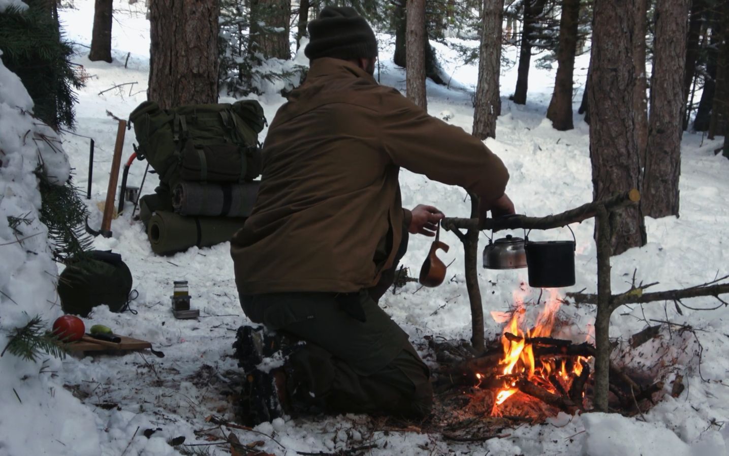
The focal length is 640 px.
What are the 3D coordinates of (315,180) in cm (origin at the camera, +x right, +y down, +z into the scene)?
(-23, -22, 301)

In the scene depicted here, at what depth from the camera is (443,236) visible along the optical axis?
7355mm

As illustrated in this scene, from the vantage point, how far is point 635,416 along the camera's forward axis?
117 inches

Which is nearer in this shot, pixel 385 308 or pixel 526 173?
pixel 385 308

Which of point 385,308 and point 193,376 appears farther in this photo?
point 385,308

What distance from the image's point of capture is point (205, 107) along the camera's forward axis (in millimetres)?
6645

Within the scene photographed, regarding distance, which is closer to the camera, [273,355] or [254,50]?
[273,355]

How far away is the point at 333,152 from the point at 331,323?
81 cm

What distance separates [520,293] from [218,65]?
4.36 metres

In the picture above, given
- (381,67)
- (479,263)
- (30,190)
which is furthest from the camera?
(381,67)

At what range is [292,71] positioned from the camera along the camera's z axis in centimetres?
1298

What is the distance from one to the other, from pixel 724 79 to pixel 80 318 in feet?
60.2

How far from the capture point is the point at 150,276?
570cm

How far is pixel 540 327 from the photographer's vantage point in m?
4.01

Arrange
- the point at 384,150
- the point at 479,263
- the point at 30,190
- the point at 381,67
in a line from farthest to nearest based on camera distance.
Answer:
1. the point at 381,67
2. the point at 479,263
3. the point at 384,150
4. the point at 30,190

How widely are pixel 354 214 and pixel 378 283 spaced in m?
0.73

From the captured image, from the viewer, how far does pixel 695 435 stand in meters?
2.65

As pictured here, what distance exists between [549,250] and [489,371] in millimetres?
821

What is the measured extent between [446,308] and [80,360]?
2.74m

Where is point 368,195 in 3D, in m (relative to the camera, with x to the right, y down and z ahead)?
(0.02, -0.15, 3.03)

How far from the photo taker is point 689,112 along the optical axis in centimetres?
2144

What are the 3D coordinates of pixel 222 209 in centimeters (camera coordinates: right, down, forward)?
(-146, -19, 657)

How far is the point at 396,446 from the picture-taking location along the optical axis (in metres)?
2.82
